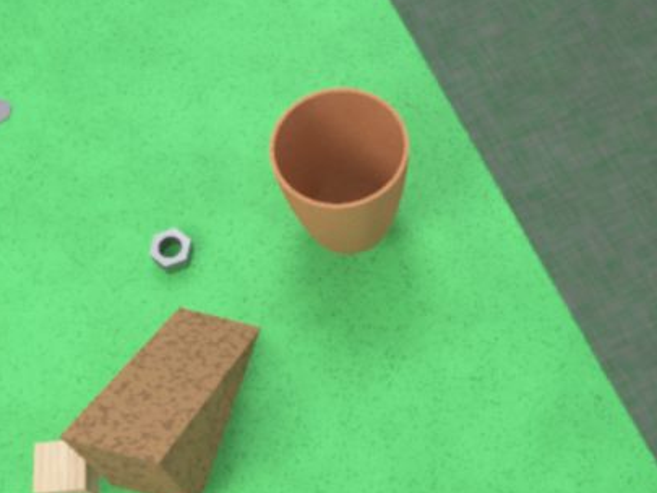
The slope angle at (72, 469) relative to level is 0°.
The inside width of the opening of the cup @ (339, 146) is 0.082 m.
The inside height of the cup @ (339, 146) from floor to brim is 0.087 m.
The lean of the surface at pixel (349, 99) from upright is 4°.
